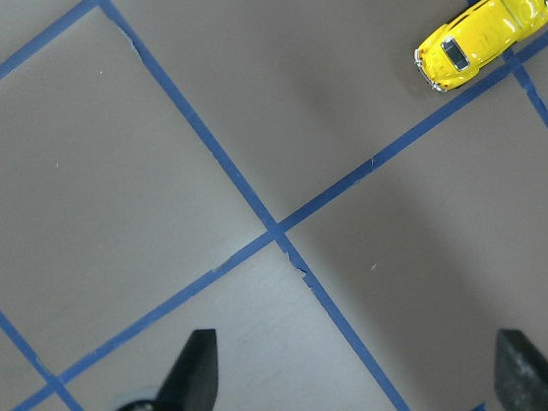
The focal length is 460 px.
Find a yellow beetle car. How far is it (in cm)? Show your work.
Location: (513, 11)
Edge pixels: (466, 11), (498, 54)
Apparent size = sqrt((498 - 466)**2 + (54 - 11)**2) = 54 px
Actual size ~ 4.6 cm
Depth = focal length * actual size / apparent size = 460 * 4.6 / 54 = 39.2 cm
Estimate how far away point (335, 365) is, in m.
0.45
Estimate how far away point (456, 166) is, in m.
0.41
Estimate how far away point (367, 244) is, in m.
0.43
